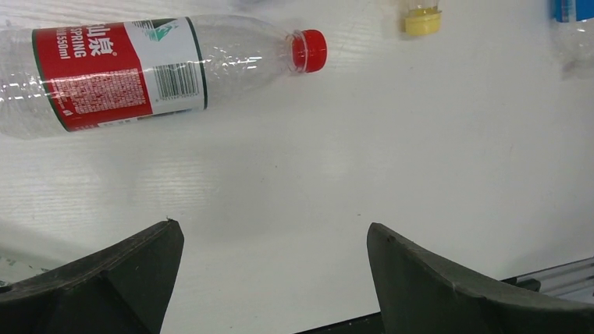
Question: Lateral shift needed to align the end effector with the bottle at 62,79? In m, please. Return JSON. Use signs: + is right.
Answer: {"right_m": -0.123}

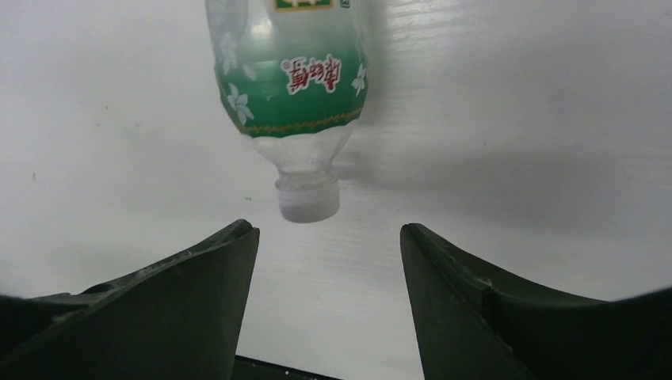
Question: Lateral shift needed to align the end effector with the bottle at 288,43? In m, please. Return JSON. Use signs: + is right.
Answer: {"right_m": -0.013}

